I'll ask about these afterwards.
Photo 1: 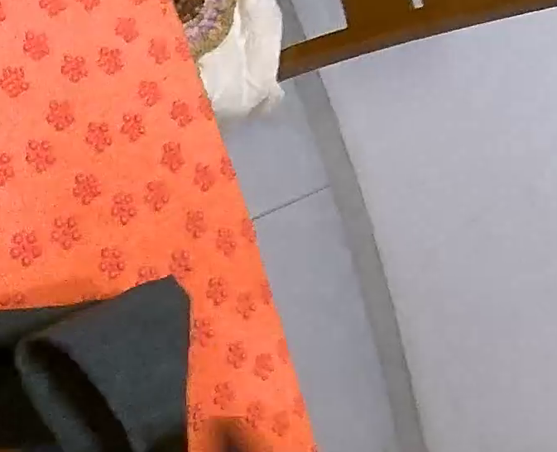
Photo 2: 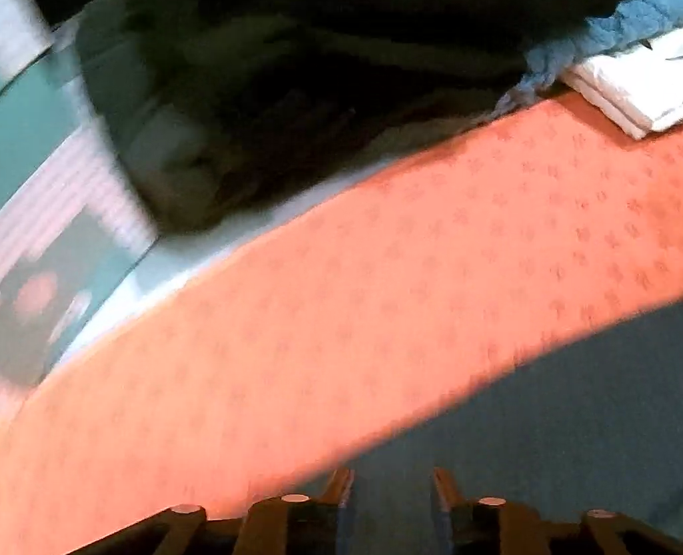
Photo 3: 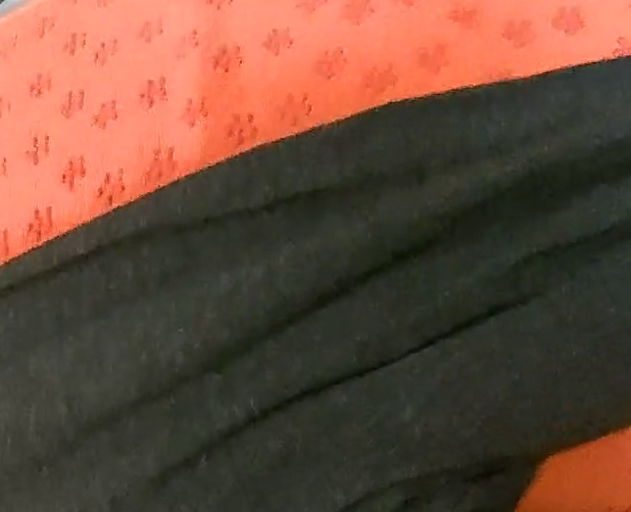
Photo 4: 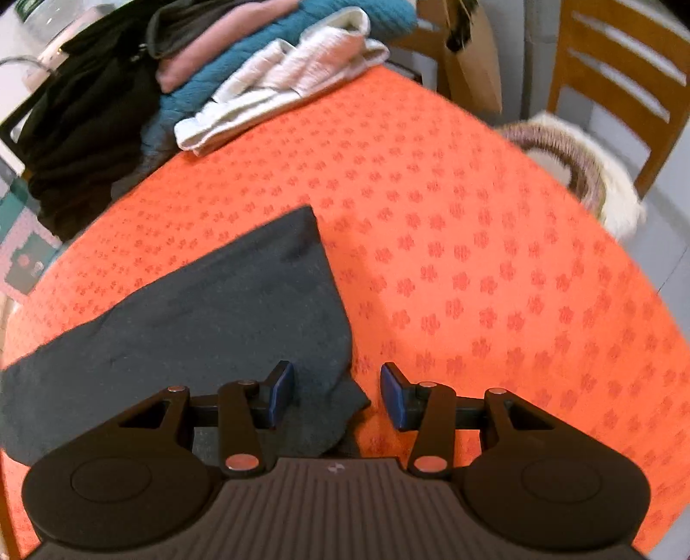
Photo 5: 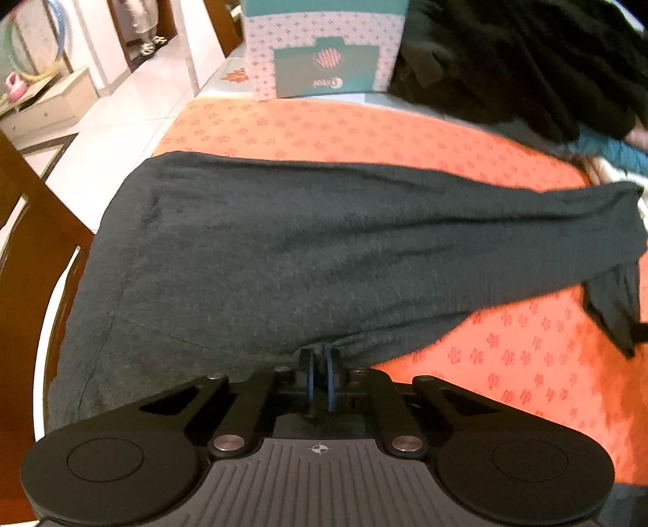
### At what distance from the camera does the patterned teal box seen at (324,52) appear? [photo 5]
The patterned teal box seen at (324,52) sits about 254mm away.

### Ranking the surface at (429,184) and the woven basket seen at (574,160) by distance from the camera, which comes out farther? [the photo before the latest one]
The woven basket seen at (574,160) is more distant.

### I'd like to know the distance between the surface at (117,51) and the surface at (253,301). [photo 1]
They're about 114mm apart.

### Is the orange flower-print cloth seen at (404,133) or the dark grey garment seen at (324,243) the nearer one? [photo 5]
The dark grey garment.

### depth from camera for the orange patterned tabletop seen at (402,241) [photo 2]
281mm.

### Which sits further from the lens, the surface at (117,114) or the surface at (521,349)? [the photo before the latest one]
The surface at (117,114) is the more distant one.

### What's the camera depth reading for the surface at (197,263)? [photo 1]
The depth is 236mm.

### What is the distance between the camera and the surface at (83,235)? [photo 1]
That's 199mm.

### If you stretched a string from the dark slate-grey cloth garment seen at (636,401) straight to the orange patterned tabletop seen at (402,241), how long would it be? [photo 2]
Looks like 151mm.

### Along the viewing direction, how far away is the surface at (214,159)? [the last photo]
That's 232mm.

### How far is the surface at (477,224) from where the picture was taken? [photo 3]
182mm, roughly.

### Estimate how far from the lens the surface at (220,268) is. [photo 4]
218mm or so.

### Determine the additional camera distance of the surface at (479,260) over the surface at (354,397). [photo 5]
Just about 110mm.

